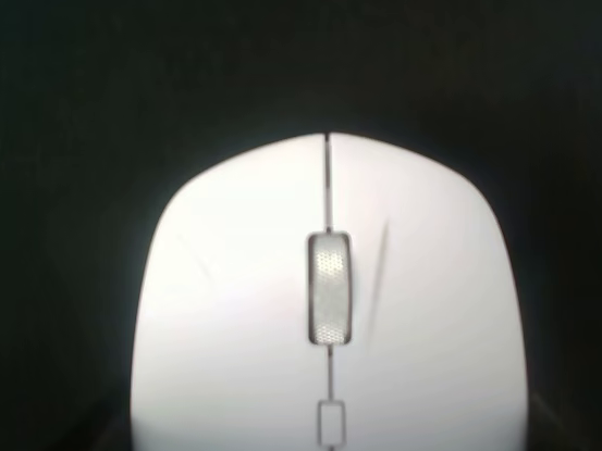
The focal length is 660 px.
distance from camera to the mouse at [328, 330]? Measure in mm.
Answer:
approx. 94 millimetres
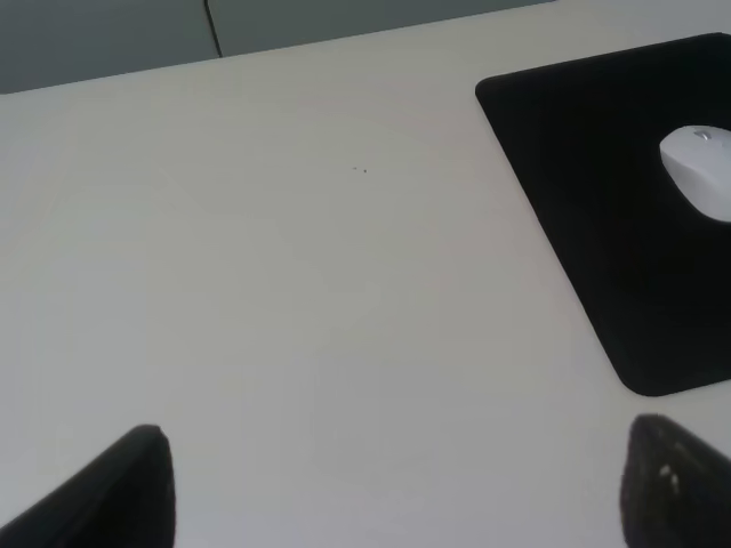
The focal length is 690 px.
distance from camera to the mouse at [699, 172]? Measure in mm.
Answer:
approx. 485 millimetres
